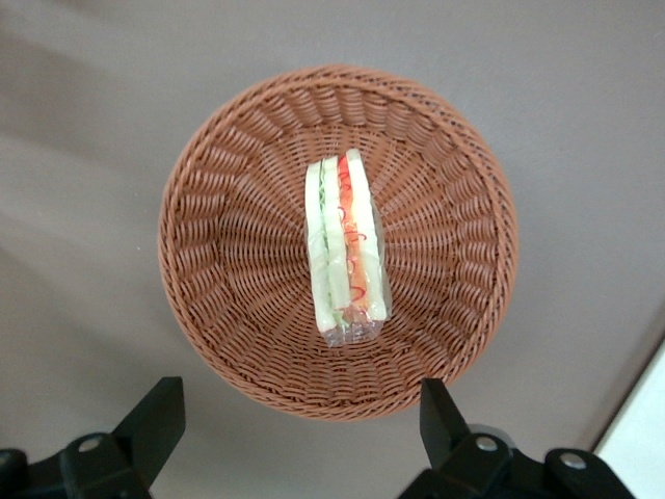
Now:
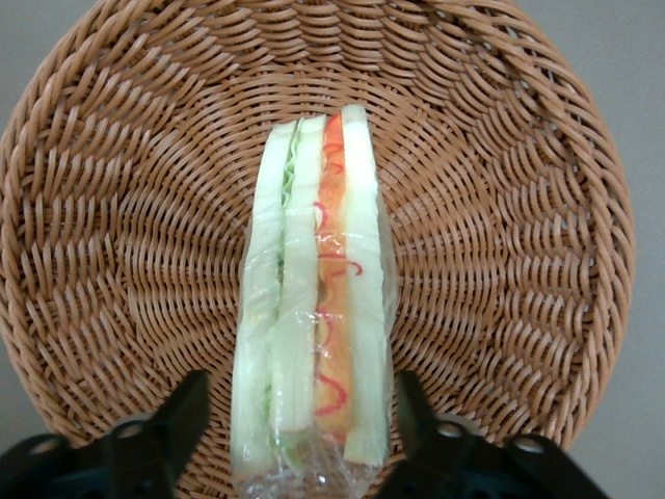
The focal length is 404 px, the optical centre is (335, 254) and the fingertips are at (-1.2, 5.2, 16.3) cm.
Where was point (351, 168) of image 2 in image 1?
[355, 186]
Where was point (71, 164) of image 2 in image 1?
[196, 202]
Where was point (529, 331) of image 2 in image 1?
[472, 266]
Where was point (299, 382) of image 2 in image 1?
[343, 289]
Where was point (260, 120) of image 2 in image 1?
[298, 162]
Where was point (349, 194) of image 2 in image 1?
[355, 200]
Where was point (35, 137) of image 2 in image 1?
[182, 190]
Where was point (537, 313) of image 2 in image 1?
[474, 254]
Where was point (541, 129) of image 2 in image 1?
[456, 151]
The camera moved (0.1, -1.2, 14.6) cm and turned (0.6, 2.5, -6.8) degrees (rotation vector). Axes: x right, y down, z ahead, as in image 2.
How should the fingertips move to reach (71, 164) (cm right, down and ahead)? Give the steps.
In image 1: (196, 202)
Lens distortion: small
Without the rotation = (196, 202) rotated by (-0.6, -2.5, 6.8) degrees = (183, 188)
Parallax in x = 183 − 71 = 112 px
Pixels from centre = 183 − 335 = -152 px
Depth = (focal length × move right − pixels from centre × move ahead) ÷ parallax = (404 × 0.1 − (-152) × 14.6) ÷ 112 = (40.4 − (-2219.2)) ÷ 112 = 2259.6 ÷ 112 = 20.2 cm
Right of the camera = (x − centre x) × depth ÷ focal length = (71 − 335) × 20.2 ÷ 404 = -13.2 cm
Down from the camera = (y − centre y) × depth ÷ focal length = (164 − 254) × 20.2 ÷ 404 = -4.5 cm
Offset = (right, down, depth) − fingertips = (-13.2, -4.5, 20.2) − (-1.2, 5.2, 16.3) = (-12.0, -9.7, 3.9) cm
Between the fingers? no
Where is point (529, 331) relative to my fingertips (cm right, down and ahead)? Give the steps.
In image 1: (472, 266)
Lens distortion: small
Without the rotation = (472, 266) rotated by (-0.6, -2.5, 6.8) degrees = (450, 285)
Parallax in x = 450 − 529 = -79 px
Pixels from centre = 450 − 335 = 115 px
Depth = (focal length × move right − pixels from centre × move ahead) ÷ parallax = (404 × 0.1 − 115 × 14.6) ÷ (-79) = (40.4 − 1679) ÷ (-79) = -1638.6 ÷ (-79) = 20.7 cm
Right of the camera = (x − centre x) × depth ÷ focal length = (529 − 335) × 20.7 ÷ 404 = 9.9 cm
Down from the camera = (y − centre y) × depth ÷ focal length = (331 − 254) × 20.7 ÷ 404 = 3.9 cm
Offset = (right, down, depth) − fingertips = (9.9, 3.9, 20.7) − (-1.2, 5.2, 16.3) = (11.1, -1.3, 4.4) cm
Between the fingers? no
